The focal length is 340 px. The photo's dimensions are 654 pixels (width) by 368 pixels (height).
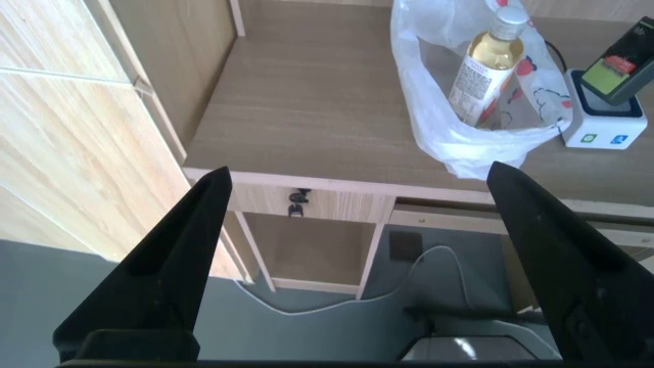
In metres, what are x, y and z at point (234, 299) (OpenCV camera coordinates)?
(-0.287, 0.334, 1.047)

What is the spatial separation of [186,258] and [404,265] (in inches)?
42.31

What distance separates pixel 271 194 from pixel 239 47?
29.3 centimetres

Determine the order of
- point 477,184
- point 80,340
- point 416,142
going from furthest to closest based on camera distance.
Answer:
point 416,142 → point 477,184 → point 80,340

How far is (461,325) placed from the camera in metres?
1.004

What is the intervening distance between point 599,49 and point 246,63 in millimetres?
661

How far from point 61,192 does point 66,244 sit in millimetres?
455

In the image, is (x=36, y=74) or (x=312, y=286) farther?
(x=312, y=286)

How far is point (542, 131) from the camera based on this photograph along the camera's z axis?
0.383 m

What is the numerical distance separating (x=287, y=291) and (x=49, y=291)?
76.2cm

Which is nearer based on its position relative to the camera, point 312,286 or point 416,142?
point 416,142

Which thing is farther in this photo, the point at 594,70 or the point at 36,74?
the point at 594,70

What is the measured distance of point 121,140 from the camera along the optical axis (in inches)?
19.65

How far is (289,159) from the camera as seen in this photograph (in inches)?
18.58

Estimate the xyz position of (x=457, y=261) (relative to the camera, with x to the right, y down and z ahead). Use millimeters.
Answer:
(428, 230, 1114)

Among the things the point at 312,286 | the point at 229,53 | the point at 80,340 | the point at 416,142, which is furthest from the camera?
the point at 312,286

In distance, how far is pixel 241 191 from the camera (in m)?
0.526

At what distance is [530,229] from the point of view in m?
0.104

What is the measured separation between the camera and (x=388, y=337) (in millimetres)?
985

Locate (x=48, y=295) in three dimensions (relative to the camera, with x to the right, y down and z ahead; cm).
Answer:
(-88.3, 33.0, 106.5)

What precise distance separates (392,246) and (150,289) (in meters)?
1.104

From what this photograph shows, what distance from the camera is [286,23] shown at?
664 millimetres

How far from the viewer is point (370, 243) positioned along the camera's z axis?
2.296 ft
